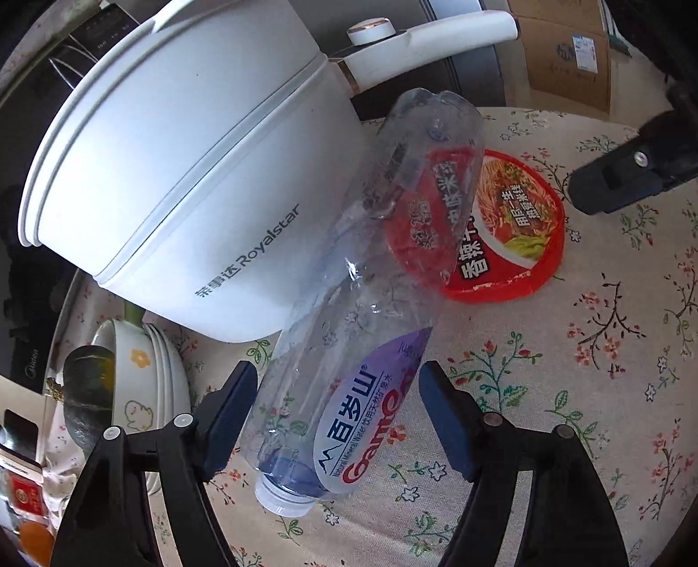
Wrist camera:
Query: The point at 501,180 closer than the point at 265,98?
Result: no
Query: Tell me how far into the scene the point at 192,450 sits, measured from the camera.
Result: approx. 5.9cm
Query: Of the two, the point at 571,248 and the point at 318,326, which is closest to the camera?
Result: the point at 318,326
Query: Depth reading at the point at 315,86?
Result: approx. 10.2cm
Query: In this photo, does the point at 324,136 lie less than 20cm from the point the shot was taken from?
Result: yes
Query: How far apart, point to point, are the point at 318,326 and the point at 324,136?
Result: approx. 8.7cm
